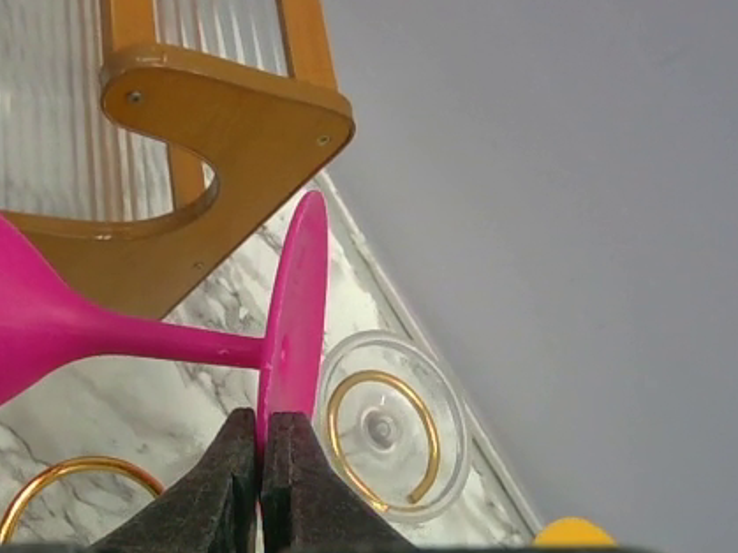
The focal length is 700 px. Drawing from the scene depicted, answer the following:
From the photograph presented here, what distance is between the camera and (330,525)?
8.2 centimetres

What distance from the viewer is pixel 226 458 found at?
4.23 inches

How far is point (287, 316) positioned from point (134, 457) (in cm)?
38.7

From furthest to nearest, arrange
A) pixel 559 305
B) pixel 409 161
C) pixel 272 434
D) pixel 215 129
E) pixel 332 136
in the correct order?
pixel 409 161 > pixel 559 305 > pixel 332 136 > pixel 215 129 > pixel 272 434

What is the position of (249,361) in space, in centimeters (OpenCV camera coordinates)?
(-2.7, 1.9, 15.4)

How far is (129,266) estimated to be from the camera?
0.38 metres

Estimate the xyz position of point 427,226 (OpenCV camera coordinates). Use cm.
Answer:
(5.4, -4.7, 68.2)

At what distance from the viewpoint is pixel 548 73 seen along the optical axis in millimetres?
563

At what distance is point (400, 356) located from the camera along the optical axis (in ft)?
2.26

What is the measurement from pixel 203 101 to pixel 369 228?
464 mm

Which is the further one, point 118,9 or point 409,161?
point 409,161

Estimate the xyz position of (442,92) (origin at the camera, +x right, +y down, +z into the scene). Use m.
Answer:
(0.062, -0.158, 0.623)

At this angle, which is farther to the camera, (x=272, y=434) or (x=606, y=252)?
(x=606, y=252)

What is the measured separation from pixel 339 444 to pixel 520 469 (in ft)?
1.73

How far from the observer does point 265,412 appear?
135 mm

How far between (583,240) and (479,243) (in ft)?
0.32

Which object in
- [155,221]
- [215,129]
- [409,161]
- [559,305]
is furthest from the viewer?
[409,161]

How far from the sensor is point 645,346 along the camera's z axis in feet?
1.93

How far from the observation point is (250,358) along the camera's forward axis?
0.505 feet

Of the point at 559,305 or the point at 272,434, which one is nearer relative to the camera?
the point at 272,434

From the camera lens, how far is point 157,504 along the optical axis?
88 millimetres

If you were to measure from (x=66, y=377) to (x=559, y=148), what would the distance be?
419 millimetres

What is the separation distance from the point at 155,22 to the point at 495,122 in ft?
1.25
